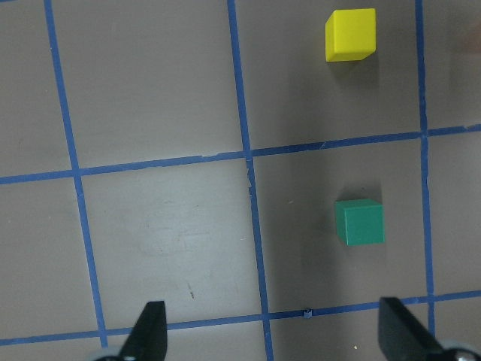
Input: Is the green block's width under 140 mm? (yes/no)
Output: Yes
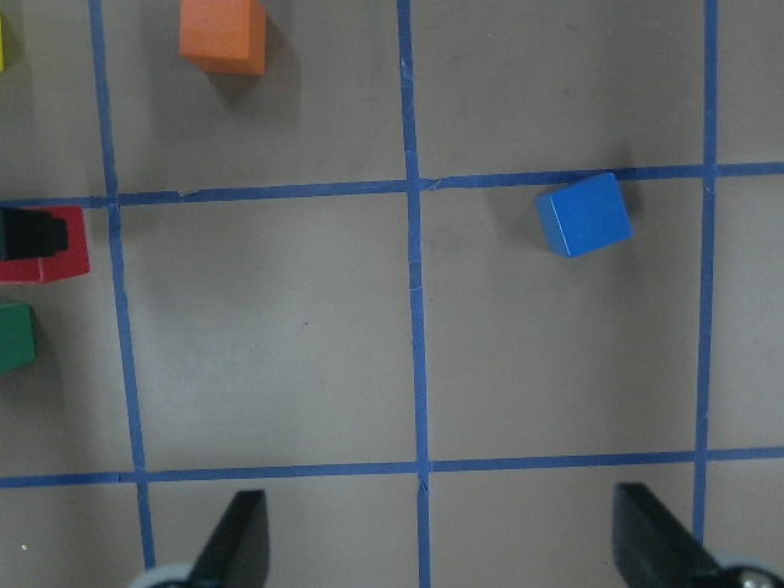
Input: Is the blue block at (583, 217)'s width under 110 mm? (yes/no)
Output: Yes
